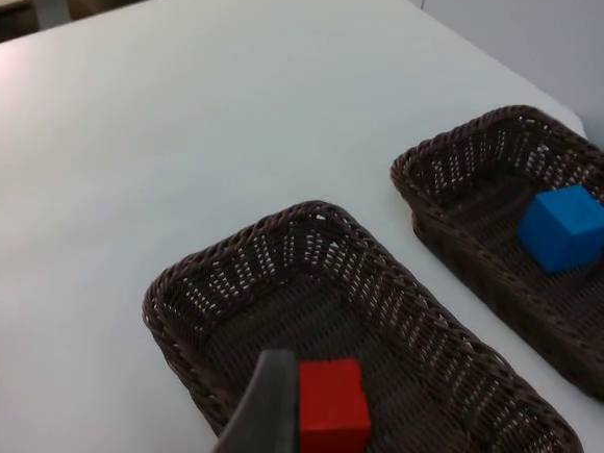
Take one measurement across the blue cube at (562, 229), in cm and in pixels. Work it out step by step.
Physical size: about 6.8 cm
Edges: (554, 191), (570, 267)
Apparent size = sqrt((570 - 554)^2 + (267 - 191)^2) = 78 px
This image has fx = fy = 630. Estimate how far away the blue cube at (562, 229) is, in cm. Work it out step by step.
Distance from the camera = focal length * physical size / apparent size = 630 * 6.8 / 78 = 54.9 cm
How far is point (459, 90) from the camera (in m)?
0.766
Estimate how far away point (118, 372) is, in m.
0.505
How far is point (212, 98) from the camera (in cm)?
74.1
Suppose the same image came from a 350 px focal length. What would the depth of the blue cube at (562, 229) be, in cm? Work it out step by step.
Distance from the camera = focal length * physical size / apparent size = 350 * 6.8 / 78 = 30.5 cm
